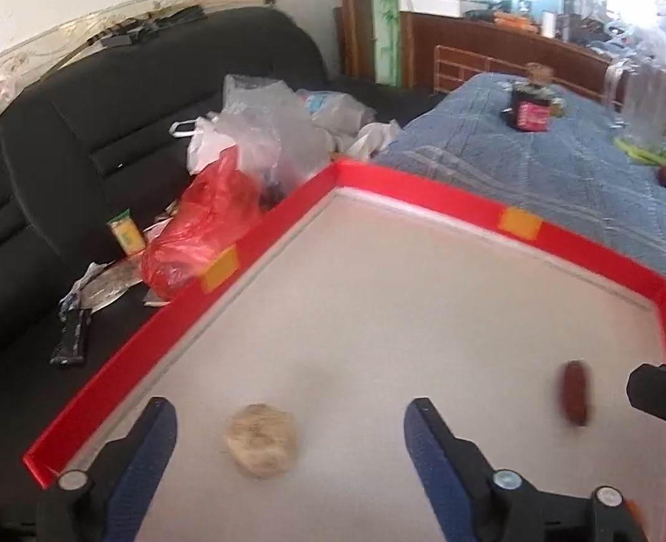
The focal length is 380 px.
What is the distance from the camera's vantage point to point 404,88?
47.98 inches

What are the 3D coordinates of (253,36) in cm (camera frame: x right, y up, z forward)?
(-21.6, 70.5, 97.7)

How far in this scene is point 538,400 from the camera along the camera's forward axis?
5.99 inches

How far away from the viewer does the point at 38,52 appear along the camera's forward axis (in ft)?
2.193

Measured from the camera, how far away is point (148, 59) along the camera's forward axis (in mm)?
780

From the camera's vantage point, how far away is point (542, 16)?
79.3 cm

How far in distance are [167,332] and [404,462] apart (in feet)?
0.368

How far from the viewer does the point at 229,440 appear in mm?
118

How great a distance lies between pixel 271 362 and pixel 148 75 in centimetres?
91.8

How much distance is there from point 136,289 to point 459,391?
2.232 feet

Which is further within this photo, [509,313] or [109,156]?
[109,156]

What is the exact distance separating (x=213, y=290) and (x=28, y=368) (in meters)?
0.661

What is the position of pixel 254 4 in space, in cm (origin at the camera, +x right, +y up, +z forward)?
(-24.6, 95.4, 110.5)

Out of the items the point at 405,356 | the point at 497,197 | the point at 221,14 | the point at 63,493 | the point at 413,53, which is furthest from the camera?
the point at 413,53

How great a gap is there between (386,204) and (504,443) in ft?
0.576

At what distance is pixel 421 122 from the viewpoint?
1.293 feet

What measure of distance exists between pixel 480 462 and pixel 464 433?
0.222ft

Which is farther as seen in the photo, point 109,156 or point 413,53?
point 413,53

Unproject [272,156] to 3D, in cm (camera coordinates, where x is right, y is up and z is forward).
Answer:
(-10.3, 20.6, 66.0)

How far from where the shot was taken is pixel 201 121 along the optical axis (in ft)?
2.768

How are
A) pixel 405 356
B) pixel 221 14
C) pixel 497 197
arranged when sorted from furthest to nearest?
pixel 221 14 > pixel 497 197 > pixel 405 356

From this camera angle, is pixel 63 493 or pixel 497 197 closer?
pixel 63 493

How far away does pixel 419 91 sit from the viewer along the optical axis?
1.206m
